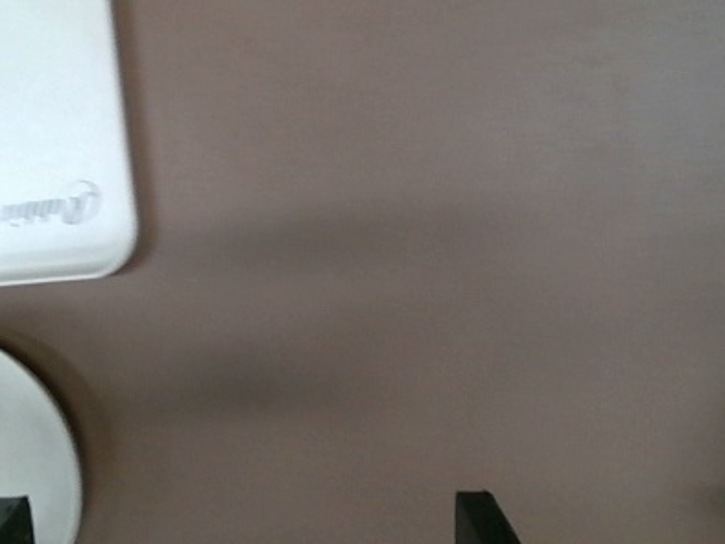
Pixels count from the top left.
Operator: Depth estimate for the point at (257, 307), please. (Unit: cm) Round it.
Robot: It's 43 cm away.
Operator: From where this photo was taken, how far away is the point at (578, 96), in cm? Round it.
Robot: It's roughly 39 cm from the lens.
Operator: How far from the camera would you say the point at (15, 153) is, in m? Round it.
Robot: Somewhere near 0.44 m.
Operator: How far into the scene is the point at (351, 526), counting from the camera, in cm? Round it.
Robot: I'd say 44 cm.
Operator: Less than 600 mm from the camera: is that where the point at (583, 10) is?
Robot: yes
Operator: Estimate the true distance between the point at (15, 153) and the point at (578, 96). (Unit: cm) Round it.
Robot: Close to 34 cm.
